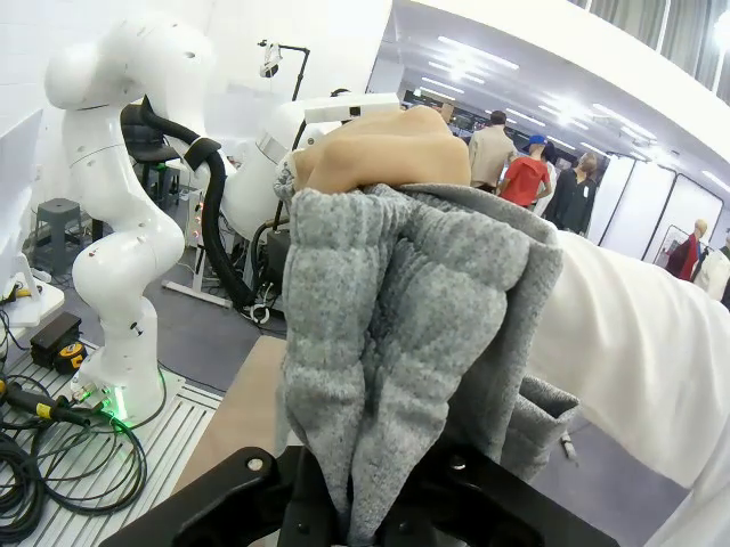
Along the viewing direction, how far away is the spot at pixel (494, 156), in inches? Roughly 149.7 inches.
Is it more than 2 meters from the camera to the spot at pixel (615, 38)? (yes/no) Yes.
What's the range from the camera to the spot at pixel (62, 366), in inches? I'd say 29.0 inches.
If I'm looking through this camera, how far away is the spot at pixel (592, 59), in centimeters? About 313.2 centimeters.
